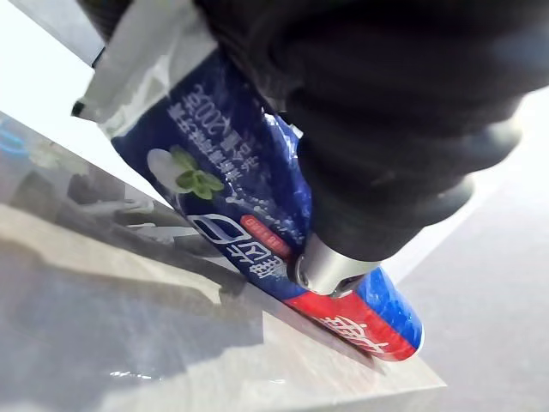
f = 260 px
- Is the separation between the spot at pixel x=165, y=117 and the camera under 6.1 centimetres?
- No.
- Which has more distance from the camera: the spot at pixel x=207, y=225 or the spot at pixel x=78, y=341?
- The spot at pixel x=207, y=225.
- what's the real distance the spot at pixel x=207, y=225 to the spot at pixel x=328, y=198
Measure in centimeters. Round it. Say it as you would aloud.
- Six centimetres.
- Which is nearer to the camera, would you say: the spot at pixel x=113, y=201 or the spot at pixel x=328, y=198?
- The spot at pixel x=328, y=198.
